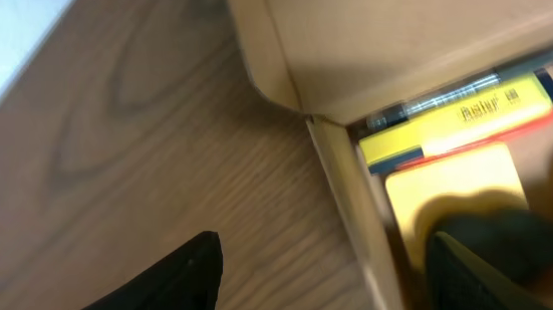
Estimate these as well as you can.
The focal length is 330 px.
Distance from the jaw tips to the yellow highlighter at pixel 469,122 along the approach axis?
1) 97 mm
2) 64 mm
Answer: 1
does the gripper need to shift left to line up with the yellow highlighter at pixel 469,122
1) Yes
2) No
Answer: 2
